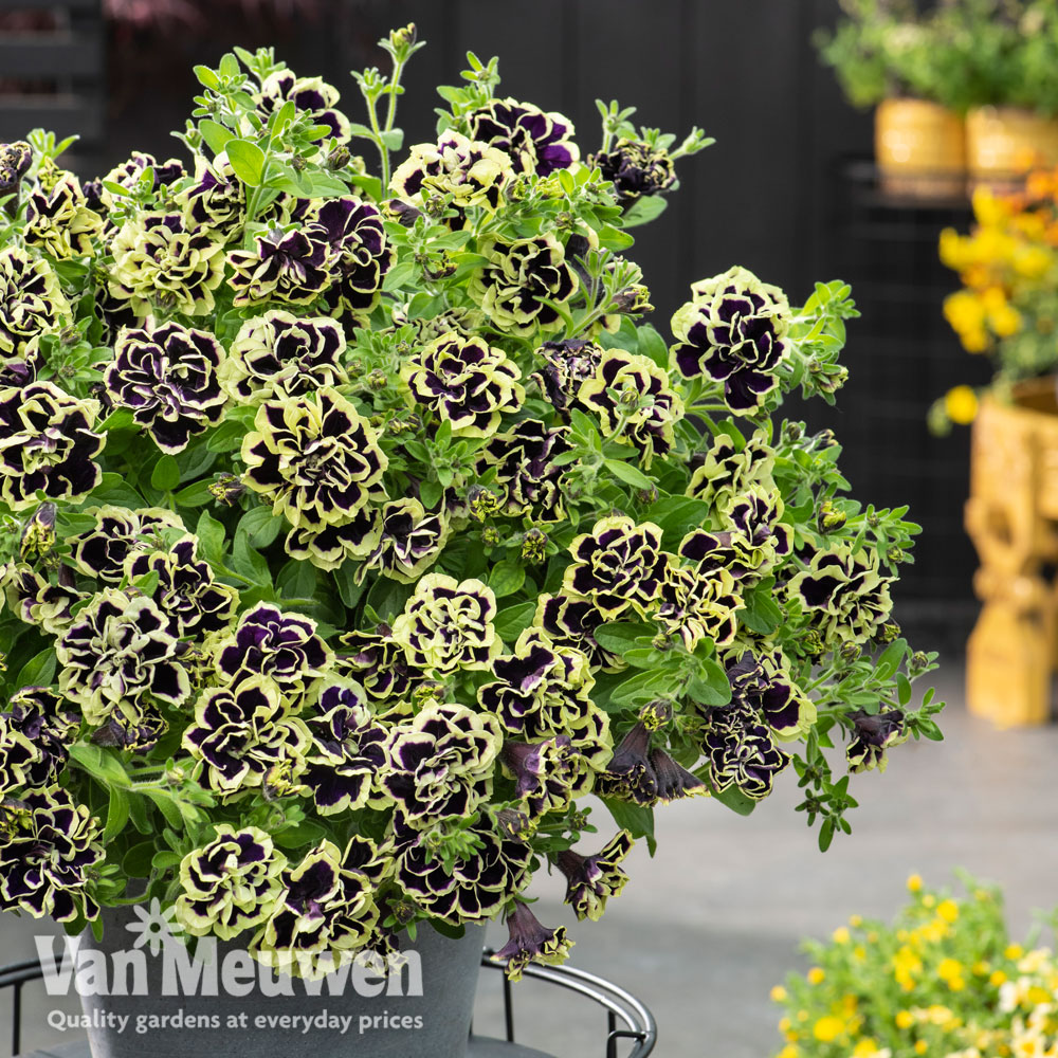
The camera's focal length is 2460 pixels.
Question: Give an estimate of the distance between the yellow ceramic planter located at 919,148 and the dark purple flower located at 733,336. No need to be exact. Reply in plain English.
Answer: They're about 1.9 m apart.

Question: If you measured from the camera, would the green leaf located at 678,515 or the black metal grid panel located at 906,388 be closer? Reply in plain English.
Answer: It's the green leaf.

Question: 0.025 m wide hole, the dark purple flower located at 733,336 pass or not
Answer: no

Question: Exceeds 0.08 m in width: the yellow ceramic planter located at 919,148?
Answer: yes

